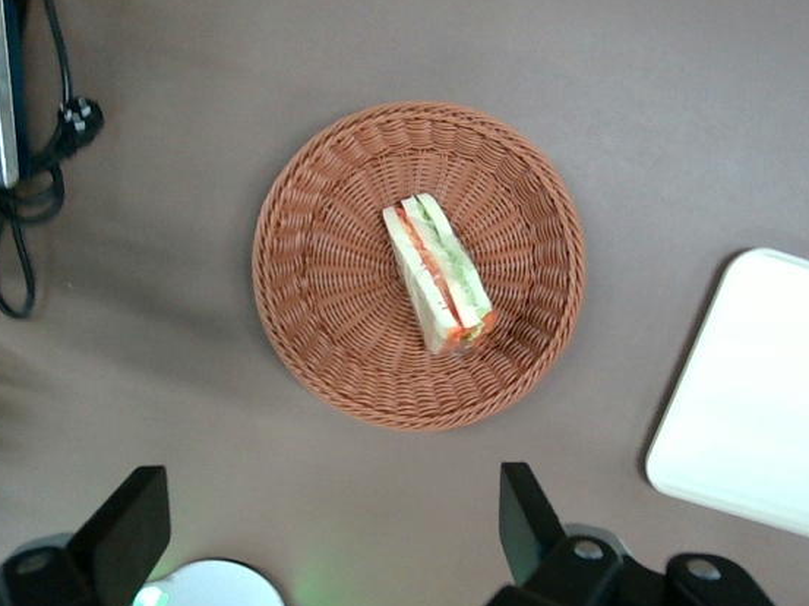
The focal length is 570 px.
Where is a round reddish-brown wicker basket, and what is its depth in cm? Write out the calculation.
Position in the image: (322, 321)
Edge pixels: (252, 266), (584, 266)
Span in pixels = 584 - 252 = 332 px
Real span ≈ 29.1 cm
Depth = focal length * real span / span in pixels = 570 * 29.1 / 332 = 50.0 cm
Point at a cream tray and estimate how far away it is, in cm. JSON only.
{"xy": [781, 409], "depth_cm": 56.8}
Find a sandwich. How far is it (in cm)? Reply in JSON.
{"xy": [438, 274], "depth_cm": 45.5}
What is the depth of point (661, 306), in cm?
55.5
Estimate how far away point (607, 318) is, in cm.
55.8
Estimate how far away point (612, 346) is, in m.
0.564
